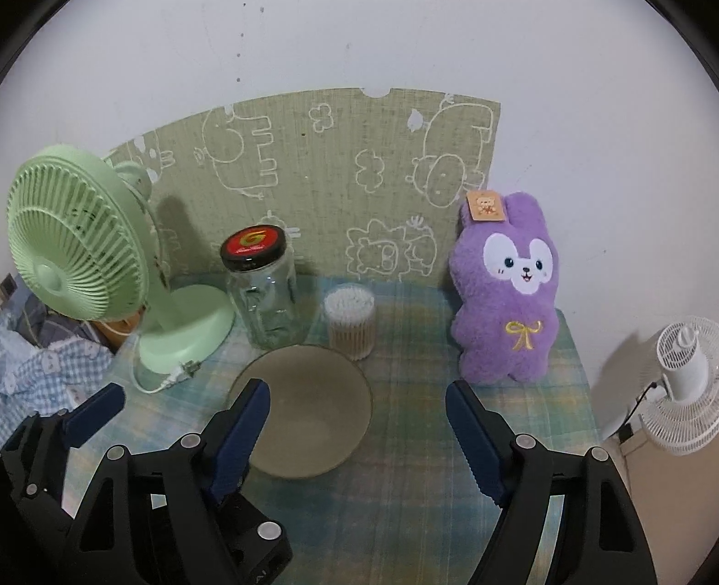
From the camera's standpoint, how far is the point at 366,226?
36.6cm

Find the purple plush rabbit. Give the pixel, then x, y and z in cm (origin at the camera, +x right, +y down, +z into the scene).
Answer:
[508, 293], at (15.1, 0.0, 25.8)

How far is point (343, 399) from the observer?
0.236 meters

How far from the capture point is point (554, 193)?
0.937ft

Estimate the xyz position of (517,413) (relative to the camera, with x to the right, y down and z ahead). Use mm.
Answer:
(177, 132, 259)

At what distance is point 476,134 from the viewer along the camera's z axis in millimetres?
265

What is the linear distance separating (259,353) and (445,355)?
0.232m

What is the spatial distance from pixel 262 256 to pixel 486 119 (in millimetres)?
283

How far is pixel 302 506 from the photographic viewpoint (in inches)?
7.84

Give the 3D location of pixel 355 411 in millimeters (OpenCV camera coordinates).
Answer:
(-3, 98, 220)

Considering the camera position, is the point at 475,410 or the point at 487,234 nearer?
the point at 475,410

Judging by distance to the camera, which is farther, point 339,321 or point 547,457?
point 339,321

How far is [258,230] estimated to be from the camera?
11.39 inches

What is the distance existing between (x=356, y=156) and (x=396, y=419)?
296mm

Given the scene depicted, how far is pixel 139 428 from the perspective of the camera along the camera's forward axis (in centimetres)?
24.1

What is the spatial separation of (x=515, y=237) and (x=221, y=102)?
38.4cm

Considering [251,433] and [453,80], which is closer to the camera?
[251,433]

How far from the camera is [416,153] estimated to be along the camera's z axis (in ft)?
0.963
